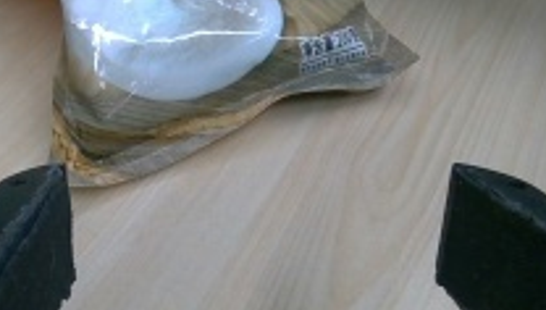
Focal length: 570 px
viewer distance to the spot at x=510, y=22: 11.7 in
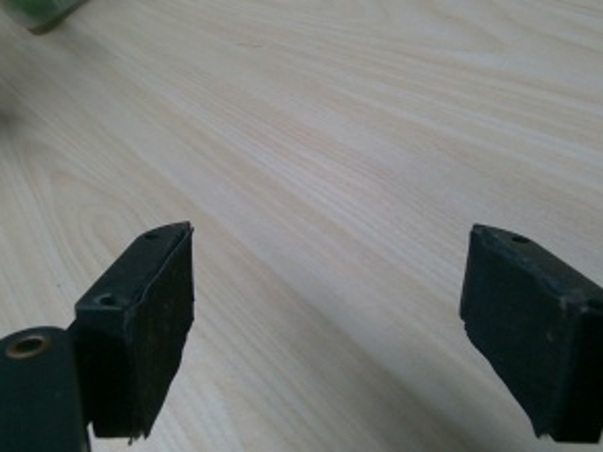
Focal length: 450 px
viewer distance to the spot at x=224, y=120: 8.3 in
